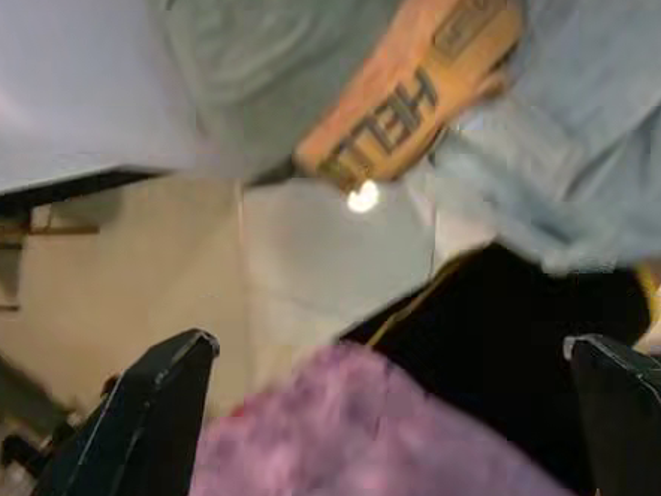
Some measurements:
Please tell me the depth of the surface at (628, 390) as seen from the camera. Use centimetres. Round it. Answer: roughly 9cm
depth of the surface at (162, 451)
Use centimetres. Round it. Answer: roughly 8cm
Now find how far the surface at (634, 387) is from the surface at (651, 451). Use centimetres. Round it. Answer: roughly 1cm
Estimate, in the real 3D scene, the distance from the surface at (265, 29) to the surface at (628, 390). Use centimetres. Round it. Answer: roughly 25cm
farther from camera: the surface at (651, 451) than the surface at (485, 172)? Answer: no
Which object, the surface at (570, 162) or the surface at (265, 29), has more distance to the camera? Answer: the surface at (265, 29)
